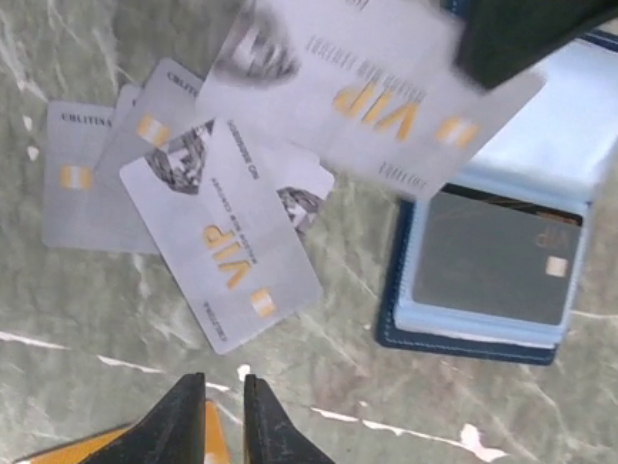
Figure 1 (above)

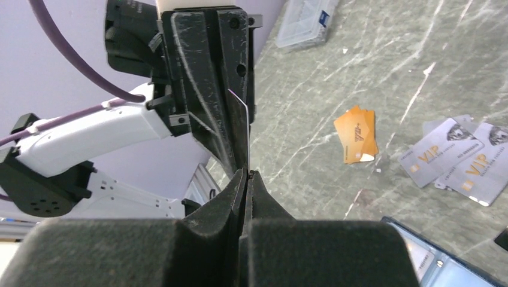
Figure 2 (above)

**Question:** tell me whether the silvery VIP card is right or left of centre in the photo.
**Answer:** right

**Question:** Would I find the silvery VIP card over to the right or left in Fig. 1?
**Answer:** left

